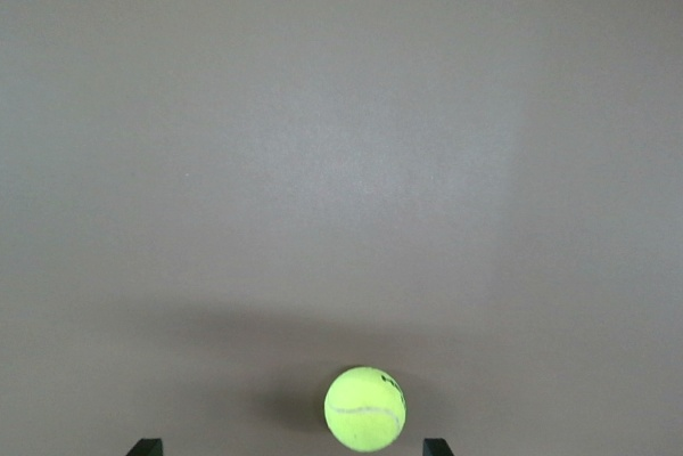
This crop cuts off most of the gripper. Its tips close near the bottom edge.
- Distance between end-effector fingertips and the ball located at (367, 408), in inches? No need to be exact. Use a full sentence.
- The distance separating the ball located at (367, 408) from the fingertips is 7 in.
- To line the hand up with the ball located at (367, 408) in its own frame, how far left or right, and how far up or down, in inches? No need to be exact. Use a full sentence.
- The sideways and vertical offset from the gripper's axis to the ball located at (367, 408) is 2 in to the right and 2 in down.
